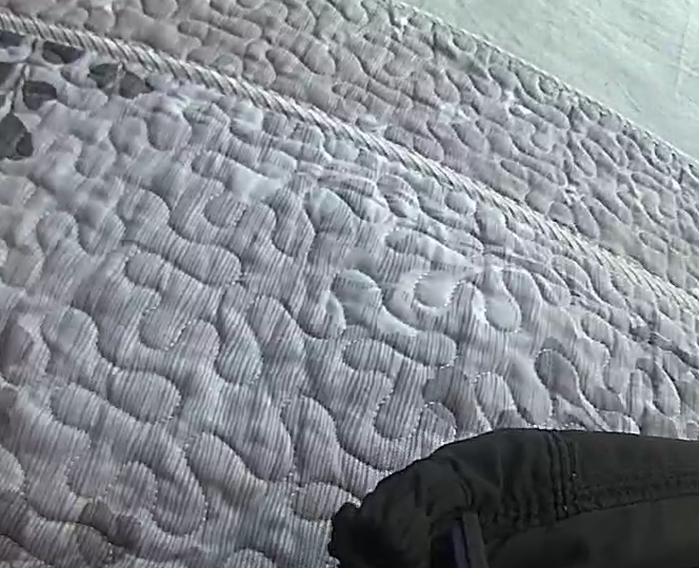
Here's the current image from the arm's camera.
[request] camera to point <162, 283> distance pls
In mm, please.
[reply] It's roughly 257 mm from the lens.
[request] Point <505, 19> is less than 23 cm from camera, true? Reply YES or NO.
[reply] NO
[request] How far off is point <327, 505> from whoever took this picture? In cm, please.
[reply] I'd estimate 22.6 cm.
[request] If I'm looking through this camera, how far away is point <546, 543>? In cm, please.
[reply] Somewhere near 13.2 cm.
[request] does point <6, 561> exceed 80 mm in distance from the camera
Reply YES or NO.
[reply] YES
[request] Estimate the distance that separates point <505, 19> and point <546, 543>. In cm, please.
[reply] The distance is about 42.0 cm.
